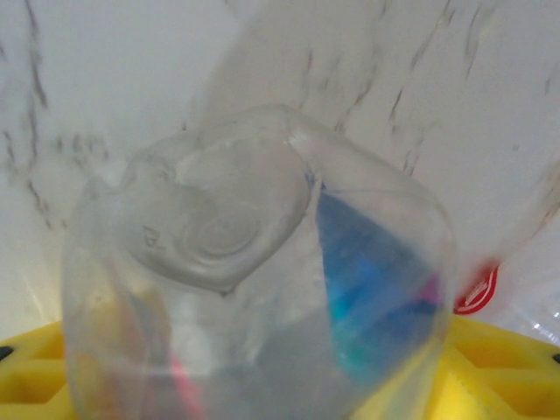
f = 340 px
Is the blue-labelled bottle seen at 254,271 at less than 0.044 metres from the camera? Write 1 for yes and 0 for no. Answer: 0
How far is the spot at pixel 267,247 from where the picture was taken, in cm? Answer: 9.1 centimetres
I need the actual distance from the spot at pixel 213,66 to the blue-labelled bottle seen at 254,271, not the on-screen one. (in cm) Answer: 5.0 centimetres
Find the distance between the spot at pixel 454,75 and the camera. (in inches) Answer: 4.2 inches
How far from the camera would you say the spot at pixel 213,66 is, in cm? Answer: 7.1 centimetres
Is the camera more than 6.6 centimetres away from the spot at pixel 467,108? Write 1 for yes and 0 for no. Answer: 1
